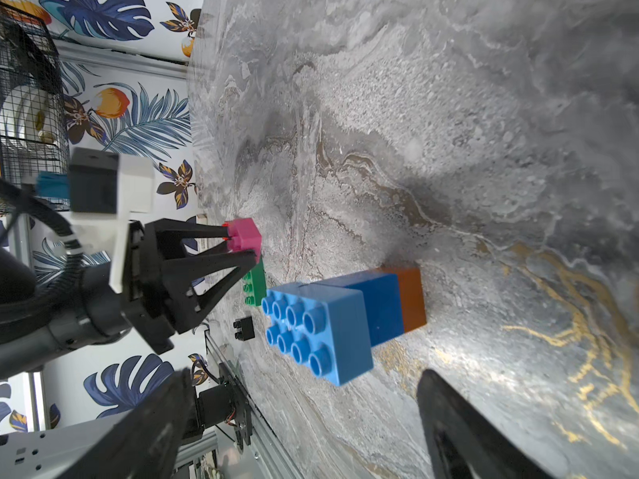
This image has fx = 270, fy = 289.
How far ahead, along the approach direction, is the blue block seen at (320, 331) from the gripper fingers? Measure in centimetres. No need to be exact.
about 2 cm
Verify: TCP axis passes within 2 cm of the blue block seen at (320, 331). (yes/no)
yes
